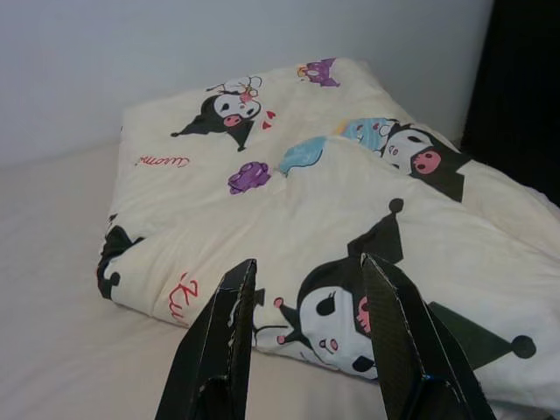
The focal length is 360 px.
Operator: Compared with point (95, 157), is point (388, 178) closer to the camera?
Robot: Yes.
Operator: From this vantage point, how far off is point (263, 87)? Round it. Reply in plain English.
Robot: The range from the camera to point (263, 87) is 0.83 metres.
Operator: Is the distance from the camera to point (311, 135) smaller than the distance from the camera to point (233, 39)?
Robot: Yes.
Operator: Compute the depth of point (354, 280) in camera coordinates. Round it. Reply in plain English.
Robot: The image puts point (354, 280) at a depth of 0.37 metres.
